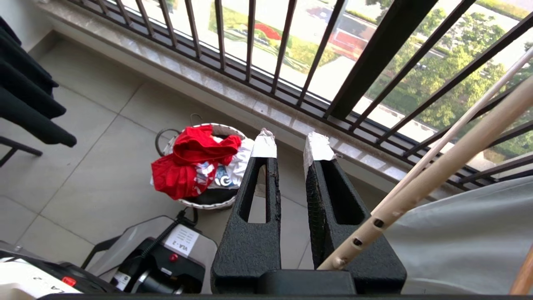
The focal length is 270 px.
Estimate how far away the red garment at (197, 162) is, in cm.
101.8
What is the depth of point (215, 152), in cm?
104.6
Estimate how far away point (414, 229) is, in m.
0.717
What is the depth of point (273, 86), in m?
1.182
